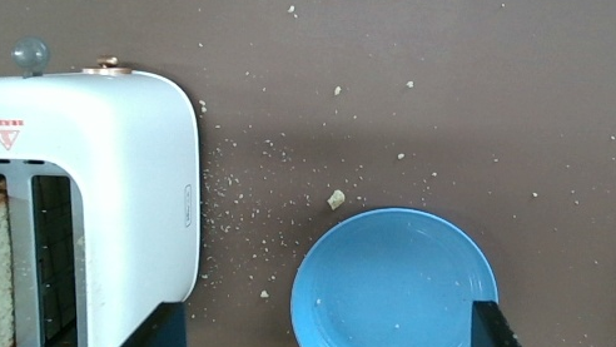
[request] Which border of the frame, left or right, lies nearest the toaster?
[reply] left
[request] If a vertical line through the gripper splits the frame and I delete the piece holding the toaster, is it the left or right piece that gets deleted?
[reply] left
